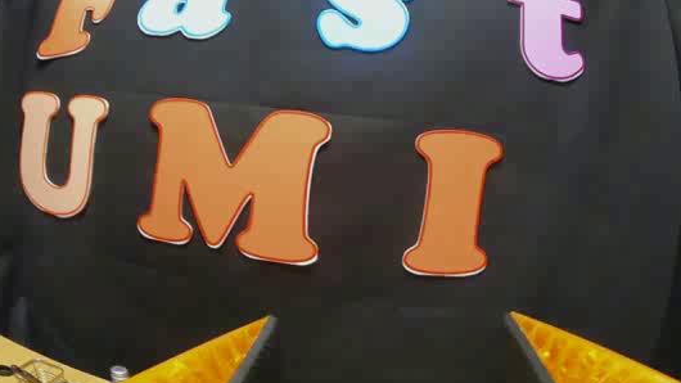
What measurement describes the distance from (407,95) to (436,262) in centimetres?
38.4

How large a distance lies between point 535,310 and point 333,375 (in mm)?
441

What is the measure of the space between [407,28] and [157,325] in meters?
0.922

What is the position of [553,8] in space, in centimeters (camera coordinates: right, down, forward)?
(49.2, -48.7, 80.7)

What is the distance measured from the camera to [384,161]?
0.808 meters

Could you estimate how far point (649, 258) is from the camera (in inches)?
29.92

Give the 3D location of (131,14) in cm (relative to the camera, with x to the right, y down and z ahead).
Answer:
(-54.1, -48.2, 87.7)

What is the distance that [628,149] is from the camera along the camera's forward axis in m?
0.775

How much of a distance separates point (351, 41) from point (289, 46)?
0.431ft

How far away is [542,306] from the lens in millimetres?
776

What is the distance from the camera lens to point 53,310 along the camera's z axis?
2.873ft

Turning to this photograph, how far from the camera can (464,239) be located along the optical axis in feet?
2.607

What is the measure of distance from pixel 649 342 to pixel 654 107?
25.88 inches

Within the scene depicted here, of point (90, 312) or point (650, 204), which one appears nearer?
point (650, 204)

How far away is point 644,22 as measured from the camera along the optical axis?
779mm

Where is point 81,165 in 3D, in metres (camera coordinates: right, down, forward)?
(-0.616, -0.052, 0.863)

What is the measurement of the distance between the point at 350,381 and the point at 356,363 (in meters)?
0.051

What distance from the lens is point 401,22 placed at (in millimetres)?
823

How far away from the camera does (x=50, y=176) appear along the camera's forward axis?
87.7 cm
